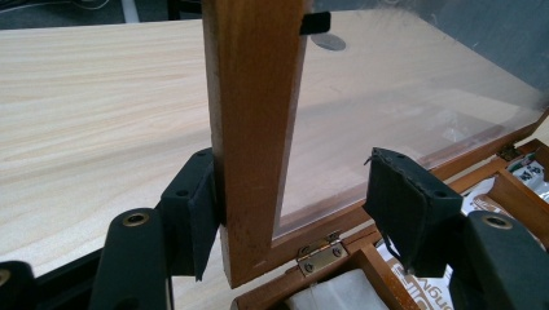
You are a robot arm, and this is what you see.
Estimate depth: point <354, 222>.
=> 0.132 m
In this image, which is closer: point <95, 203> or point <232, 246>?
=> point <232, 246>
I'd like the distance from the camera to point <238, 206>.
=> 0.076 m
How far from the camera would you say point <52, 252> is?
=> 0.154 m
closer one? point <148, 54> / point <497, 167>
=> point <497, 167>
